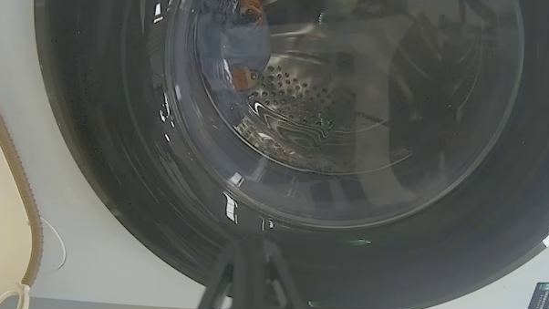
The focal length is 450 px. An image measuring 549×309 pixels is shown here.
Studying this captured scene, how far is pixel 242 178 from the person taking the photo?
0.45m

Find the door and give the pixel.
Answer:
(353, 83)

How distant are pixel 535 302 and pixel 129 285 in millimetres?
454

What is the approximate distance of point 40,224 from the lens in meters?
0.47

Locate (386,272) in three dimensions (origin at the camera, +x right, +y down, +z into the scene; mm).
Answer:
(105, 111, 419)

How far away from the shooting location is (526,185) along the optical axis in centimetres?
36.5

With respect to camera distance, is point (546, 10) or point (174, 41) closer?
point (546, 10)

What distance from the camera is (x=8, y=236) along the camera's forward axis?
468mm

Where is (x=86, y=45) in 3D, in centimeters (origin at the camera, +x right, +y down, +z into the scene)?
(-14.9, -8.6, 35.1)

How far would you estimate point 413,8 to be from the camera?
0.38 meters

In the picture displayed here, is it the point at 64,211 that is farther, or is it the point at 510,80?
the point at 64,211

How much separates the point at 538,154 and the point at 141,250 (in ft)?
1.32

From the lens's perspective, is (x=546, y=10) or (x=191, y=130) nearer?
(x=546, y=10)

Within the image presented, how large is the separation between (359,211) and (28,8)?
35.4cm

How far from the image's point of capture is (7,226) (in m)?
0.47

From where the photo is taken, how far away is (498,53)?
358mm

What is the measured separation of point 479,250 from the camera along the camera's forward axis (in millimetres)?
393

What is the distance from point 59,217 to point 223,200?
20.6 cm
